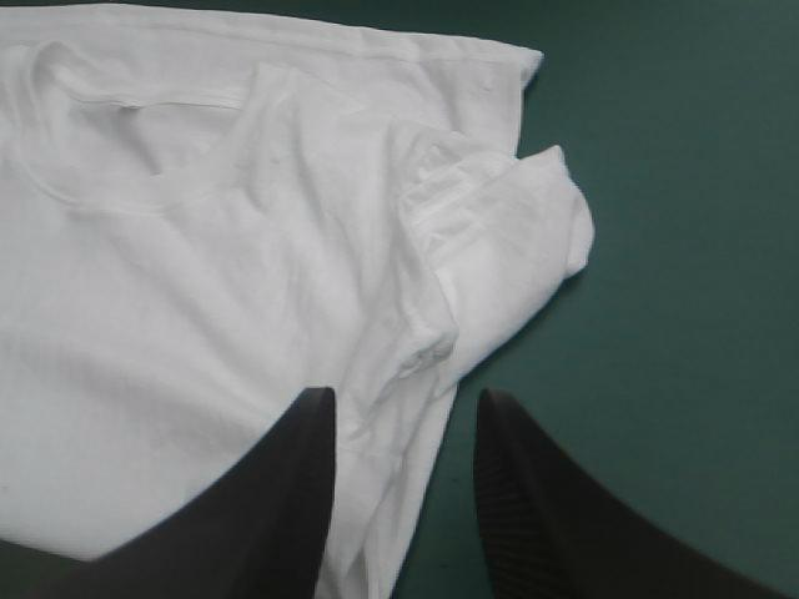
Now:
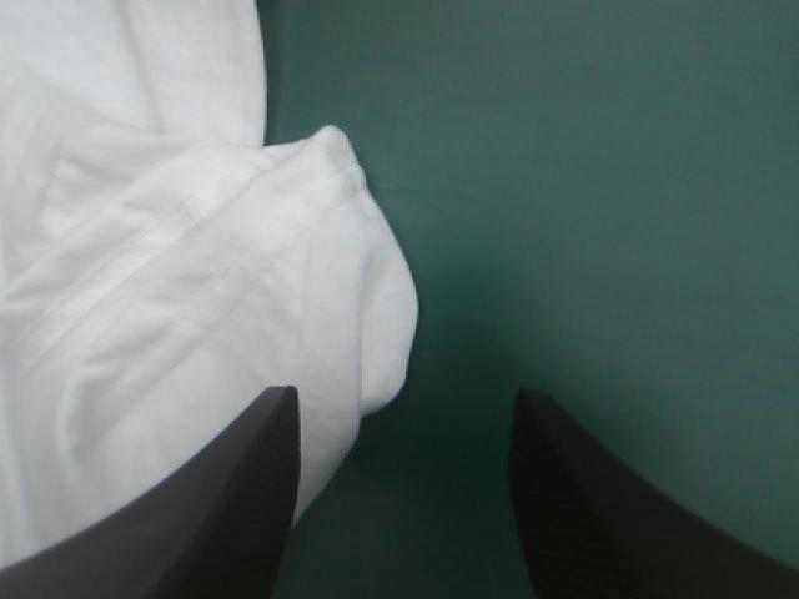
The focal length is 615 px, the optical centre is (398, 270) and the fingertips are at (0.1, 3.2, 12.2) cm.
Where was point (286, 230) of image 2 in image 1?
[538, 180]
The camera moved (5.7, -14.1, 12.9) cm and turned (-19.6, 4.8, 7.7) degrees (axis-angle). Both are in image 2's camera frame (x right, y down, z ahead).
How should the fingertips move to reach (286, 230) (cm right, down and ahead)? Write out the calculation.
In image 1: (538, 180)
Lens distortion: small
Without the rotation = (538, 180) rotated by (19.6, -4.8, -7.7) degrees = (468, -69)
Parallax in y = -69 - 230 = -299 px
Pixels from centre = -69 - 270 = -339 px
Depth = (focal length * move down - pixels from centre * move ahead) / parallax = (615 * (-14.1) - (-339) * 12.9) / (-299) = (-8671.5 - (-4373.1)) / (-299) = -4298.4 / (-299) = 14.4 cm
Right of the camera = (x - centre x) * depth / focal length = (286 - 398) * 14.4 / 615 = -2.6 cm
Down from the camera = (y - centre y) * depth / focal length = (230 - 270) * 14.4 / 615 = -0.9 cm
Offset = (right, down, depth) - fingertips = (-2.6, -0.9, 14.4) - (0.1, 3.2, 12.2) = (-2.7, -4.1, 2.2) cm
Between the fingers? no
